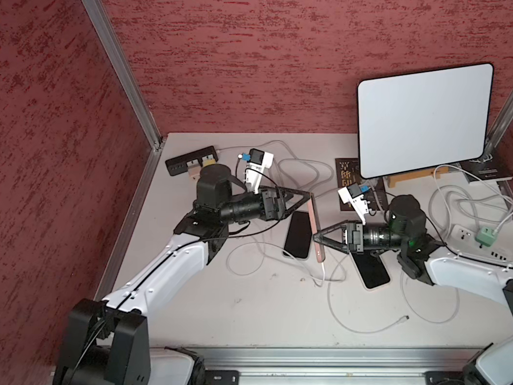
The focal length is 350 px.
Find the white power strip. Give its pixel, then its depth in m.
(459, 236), 0.966 m
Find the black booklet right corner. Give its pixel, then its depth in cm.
(488, 168), 114.3 cm
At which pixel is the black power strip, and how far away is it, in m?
(178, 165), 1.115 m
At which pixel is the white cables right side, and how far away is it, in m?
(456, 189), 1.112 m
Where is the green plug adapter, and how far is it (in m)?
(486, 236), 0.922 m
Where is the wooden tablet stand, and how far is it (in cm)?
(392, 181), 108.1 cm
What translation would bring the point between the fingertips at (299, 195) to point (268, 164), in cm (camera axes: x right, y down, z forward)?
-6.4, -6.8, -4.4
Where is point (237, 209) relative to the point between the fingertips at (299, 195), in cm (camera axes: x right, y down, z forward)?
-12.0, 2.1, -8.3
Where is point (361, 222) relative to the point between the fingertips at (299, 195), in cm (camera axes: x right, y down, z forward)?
12.5, 5.0, -6.8
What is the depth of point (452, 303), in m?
0.879
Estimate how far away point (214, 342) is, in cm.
81.9
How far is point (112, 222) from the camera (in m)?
1.014
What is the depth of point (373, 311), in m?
0.873
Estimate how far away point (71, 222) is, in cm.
83.4
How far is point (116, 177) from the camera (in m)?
1.032
